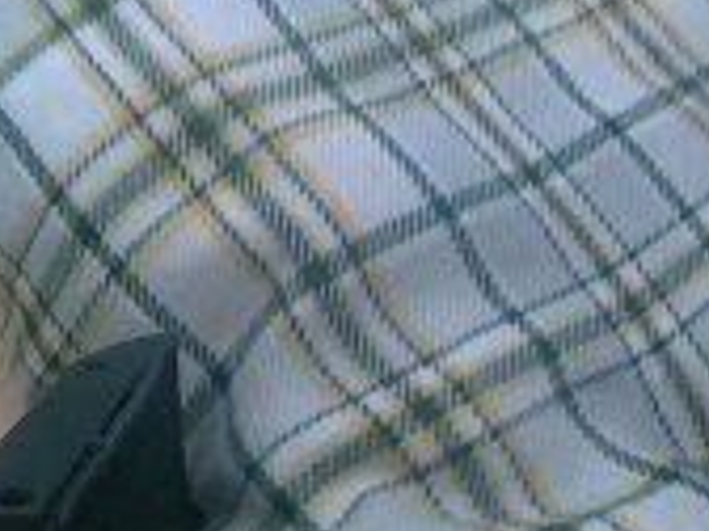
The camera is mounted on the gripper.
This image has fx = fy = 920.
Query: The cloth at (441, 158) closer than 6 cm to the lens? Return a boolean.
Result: false
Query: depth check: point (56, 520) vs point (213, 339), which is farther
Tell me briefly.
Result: point (213, 339)
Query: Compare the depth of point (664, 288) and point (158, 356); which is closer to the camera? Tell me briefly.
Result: Point (158, 356), it seems.
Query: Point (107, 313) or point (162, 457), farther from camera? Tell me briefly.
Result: My answer is point (107, 313).
